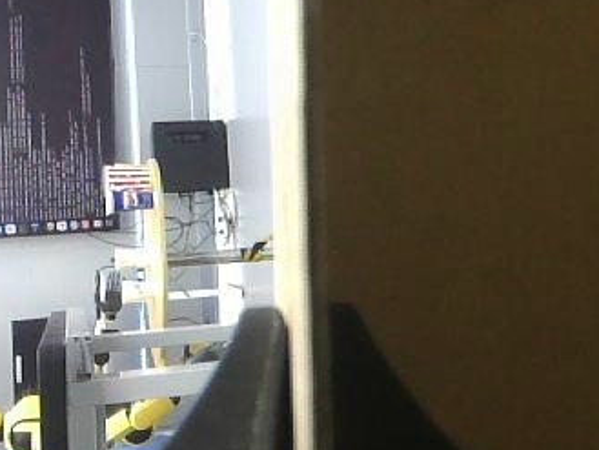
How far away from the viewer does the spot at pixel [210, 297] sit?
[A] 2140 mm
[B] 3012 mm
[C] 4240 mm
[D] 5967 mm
[D] 5967 mm
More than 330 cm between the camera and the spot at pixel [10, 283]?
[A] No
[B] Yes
[B] Yes
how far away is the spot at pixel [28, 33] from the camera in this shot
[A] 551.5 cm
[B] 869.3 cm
[A] 551.5 cm
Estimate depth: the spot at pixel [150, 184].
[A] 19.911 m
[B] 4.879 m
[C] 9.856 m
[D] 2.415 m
[B] 4.879 m
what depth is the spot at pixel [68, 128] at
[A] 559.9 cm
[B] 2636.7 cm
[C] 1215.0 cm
[A] 559.9 cm
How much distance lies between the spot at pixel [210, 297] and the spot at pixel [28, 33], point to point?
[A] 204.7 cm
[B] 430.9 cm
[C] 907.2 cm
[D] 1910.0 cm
[A] 204.7 cm
